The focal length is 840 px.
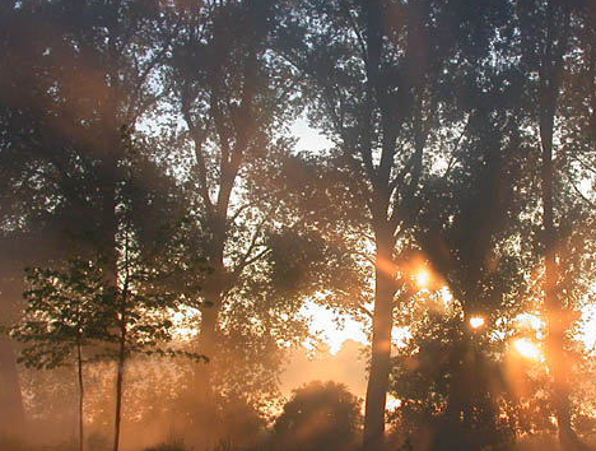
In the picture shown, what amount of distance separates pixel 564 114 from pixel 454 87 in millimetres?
4449

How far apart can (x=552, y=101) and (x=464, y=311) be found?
7542mm

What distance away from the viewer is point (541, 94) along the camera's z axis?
27.0m

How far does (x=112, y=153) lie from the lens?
2570cm

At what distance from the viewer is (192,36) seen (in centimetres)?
2806

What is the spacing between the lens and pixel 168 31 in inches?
1113

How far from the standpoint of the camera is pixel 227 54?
2736cm

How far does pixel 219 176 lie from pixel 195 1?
5.91 metres

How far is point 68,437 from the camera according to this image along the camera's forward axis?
27556 mm

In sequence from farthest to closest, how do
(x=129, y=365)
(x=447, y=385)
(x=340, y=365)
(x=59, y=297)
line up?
(x=340, y=365), (x=129, y=365), (x=447, y=385), (x=59, y=297)

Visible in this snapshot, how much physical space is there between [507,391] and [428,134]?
8410 mm

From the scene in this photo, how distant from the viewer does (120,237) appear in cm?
1588

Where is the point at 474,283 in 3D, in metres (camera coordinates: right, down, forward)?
(5.35, 1.76, 25.13)

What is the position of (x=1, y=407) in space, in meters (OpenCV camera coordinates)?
(-9.55, 5.86, 28.06)

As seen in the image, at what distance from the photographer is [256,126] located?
2809 cm

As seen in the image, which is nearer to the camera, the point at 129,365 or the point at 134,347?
the point at 134,347

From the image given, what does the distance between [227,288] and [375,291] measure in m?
4.76

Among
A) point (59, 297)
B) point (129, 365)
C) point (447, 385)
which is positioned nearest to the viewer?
point (59, 297)

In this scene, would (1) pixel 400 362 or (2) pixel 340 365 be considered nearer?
(1) pixel 400 362

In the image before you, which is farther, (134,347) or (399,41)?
(399,41)

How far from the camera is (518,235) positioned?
26275 mm

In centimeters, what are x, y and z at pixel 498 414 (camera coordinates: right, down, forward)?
(573, 540, 2374)

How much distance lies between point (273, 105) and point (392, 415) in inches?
427
